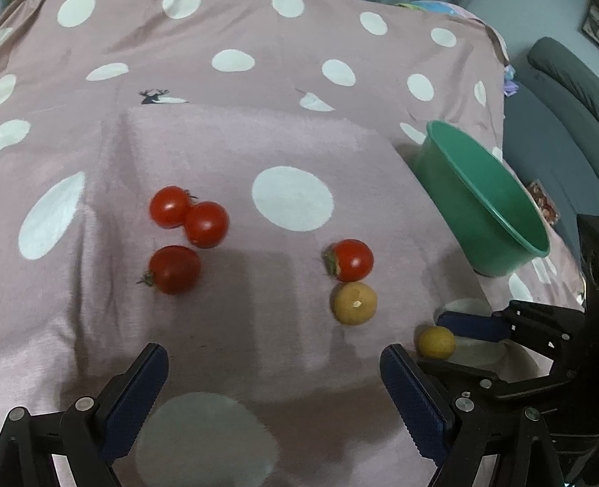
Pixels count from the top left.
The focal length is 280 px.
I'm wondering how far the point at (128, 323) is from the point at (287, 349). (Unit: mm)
About 91mm
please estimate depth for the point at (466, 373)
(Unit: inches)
About 4.8in
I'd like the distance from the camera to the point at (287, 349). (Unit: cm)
About 15.0cm
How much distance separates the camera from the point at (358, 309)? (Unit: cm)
About 15.7cm
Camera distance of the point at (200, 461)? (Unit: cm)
About 8.3cm
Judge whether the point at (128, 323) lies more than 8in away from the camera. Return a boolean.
False
